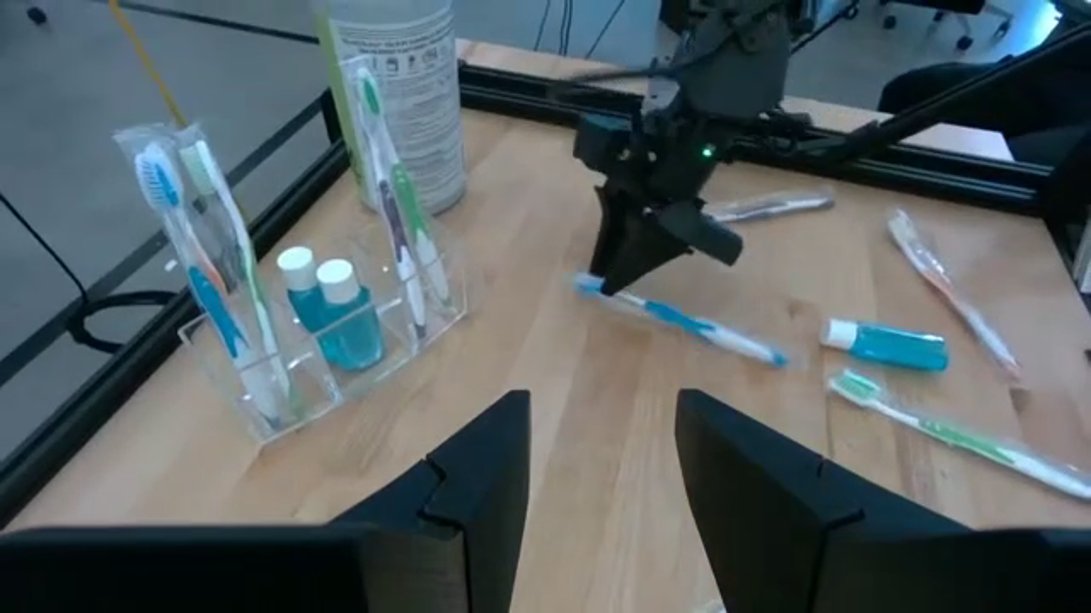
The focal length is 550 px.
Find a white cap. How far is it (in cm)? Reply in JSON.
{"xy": [338, 281], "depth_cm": 34.5}
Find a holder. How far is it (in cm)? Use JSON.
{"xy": [324, 383], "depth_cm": 37.3}
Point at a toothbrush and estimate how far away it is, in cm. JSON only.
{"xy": [849, 383], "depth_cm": 40.6}
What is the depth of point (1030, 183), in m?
0.579
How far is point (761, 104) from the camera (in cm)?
33.0
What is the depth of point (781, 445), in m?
0.079
